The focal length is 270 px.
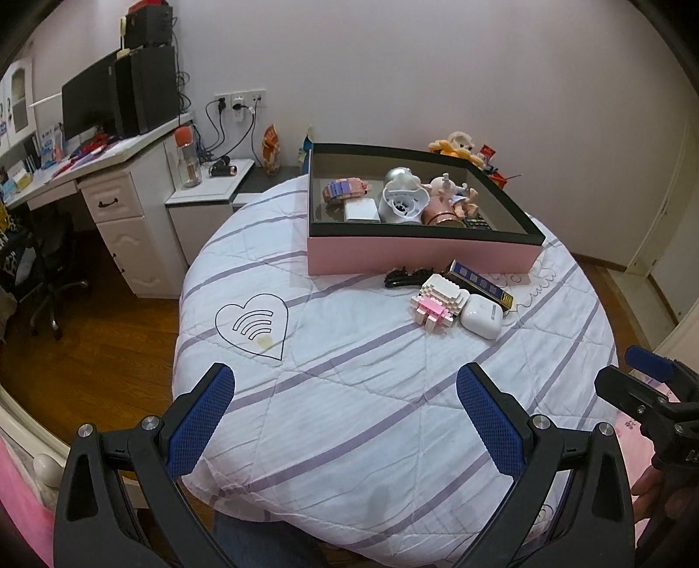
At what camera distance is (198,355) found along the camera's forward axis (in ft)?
0.62

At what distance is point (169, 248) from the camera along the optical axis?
0.95 metres

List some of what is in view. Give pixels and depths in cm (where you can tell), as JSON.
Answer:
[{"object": "black clip", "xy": [403, 276], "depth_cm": 25.7}, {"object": "white earbud case", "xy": [480, 315], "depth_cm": 22.3}, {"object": "monitor", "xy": [88, 109]}, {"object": "blue-and-gold bar", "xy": [480, 284], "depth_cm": 23.9}]

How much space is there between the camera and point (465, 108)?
0.95 metres

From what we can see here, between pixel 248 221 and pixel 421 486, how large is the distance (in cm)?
32.1

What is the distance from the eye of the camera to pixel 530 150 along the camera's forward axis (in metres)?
1.06

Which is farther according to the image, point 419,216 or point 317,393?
point 419,216

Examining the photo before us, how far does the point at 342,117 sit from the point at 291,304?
43.22 inches

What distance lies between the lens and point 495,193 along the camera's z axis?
1.136 feet

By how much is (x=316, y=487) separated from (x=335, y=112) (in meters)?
1.24

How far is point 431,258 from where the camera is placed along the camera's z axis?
10.20 inches

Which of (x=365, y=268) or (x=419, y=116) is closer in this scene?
(x=365, y=268)

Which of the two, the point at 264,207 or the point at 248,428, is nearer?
the point at 248,428

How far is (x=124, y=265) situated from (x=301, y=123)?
3.301 feet

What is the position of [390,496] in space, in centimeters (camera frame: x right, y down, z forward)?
(3.0, 13.1, 13.0)

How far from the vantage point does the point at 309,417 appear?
16.6cm

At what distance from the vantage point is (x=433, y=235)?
242 mm

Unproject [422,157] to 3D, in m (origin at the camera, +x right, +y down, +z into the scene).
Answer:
(0.133, -0.219, 0.400)
